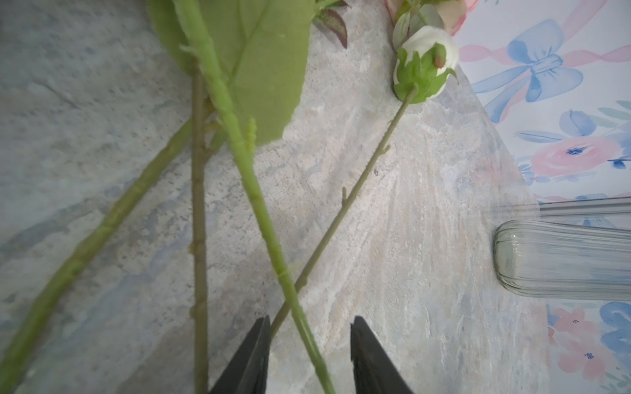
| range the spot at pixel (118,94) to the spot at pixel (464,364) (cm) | 34 |
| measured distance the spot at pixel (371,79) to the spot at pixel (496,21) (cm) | 25 |
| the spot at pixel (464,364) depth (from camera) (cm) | 23 |
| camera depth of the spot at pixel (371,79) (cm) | 18 |
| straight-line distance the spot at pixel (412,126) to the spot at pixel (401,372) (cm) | 20 |
